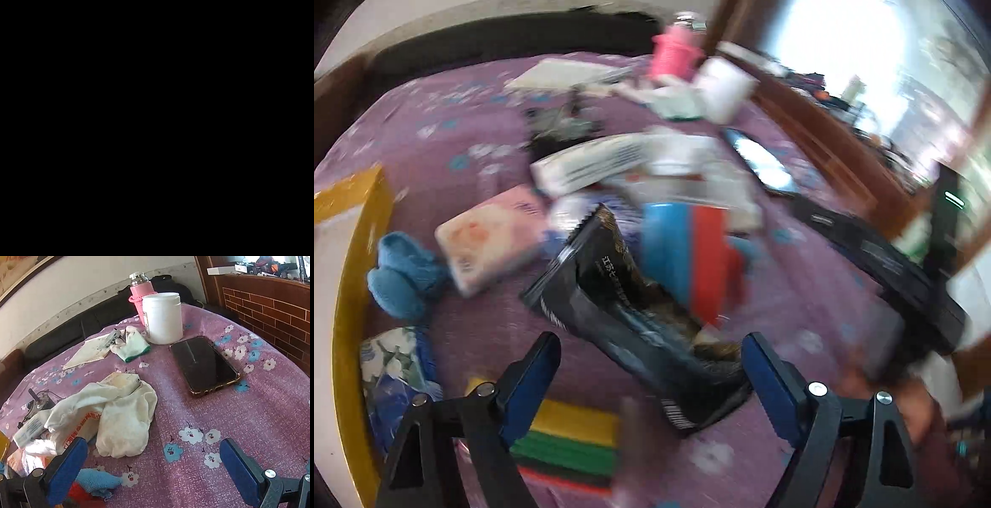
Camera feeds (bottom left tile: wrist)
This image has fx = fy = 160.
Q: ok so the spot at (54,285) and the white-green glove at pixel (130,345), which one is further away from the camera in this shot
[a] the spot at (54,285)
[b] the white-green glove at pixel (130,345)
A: a
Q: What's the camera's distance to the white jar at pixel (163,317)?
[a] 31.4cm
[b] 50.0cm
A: a
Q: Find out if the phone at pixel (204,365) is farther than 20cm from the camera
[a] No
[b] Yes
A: b
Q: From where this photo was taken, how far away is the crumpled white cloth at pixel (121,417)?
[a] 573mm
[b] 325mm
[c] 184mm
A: c
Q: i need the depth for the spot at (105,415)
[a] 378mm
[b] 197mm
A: b
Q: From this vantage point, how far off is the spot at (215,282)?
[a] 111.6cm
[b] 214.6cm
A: a
